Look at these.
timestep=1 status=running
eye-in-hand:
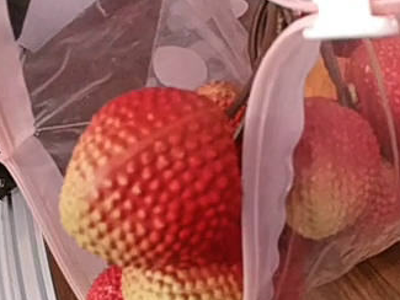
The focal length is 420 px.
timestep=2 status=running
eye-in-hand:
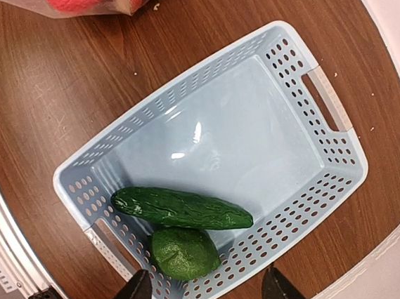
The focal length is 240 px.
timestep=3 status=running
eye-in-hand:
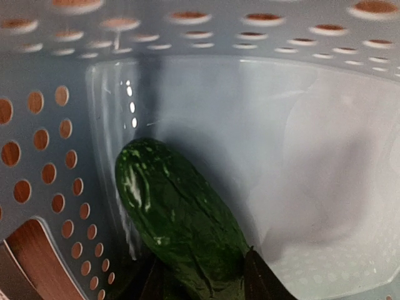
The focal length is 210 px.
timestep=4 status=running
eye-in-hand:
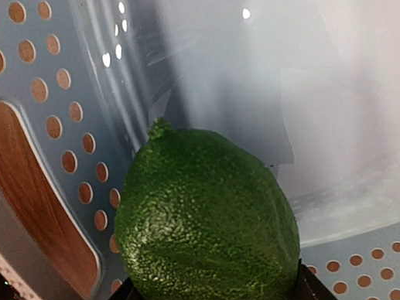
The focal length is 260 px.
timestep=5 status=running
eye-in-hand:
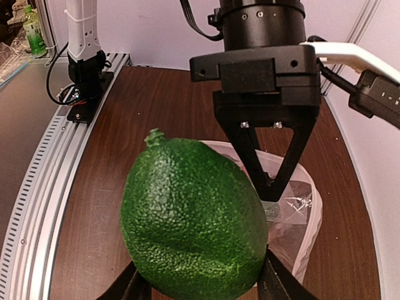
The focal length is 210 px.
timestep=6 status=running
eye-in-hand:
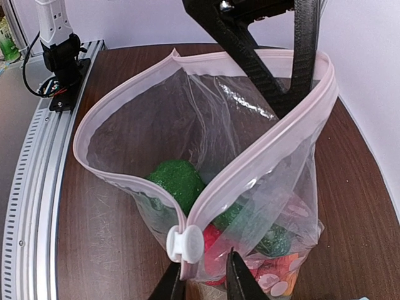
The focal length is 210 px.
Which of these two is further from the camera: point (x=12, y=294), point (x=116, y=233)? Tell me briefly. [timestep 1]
Point (x=12, y=294) is the farther one.
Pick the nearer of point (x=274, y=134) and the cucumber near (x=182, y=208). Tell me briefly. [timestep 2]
The cucumber near (x=182, y=208) sits closer.
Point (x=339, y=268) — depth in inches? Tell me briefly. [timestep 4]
Looks like 4.9 inches.
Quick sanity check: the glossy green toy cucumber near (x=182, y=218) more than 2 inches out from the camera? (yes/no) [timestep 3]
yes
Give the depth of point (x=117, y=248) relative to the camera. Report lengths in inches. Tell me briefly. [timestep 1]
I'd say 2.9 inches.
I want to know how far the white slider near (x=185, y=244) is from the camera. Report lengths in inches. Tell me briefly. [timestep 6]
Roughly 3.0 inches.
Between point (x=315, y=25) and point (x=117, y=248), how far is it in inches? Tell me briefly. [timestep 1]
Straight line: 2.0 inches.
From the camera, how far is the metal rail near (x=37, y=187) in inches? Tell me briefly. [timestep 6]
Estimated at 12.2 inches.
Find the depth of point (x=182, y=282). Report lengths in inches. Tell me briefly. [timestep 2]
Around 10.7 inches.
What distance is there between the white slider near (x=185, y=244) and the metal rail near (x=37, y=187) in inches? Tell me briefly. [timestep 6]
Close to 15.1 inches.
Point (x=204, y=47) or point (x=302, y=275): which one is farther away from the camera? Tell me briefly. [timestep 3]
Point (x=302, y=275).
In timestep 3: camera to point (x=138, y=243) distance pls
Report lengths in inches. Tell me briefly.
About 5.0 inches from the camera.
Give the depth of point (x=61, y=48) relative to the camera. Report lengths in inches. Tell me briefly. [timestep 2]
It's roughly 10.8 inches from the lens.
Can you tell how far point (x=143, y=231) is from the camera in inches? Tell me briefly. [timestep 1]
That's 2.7 inches.
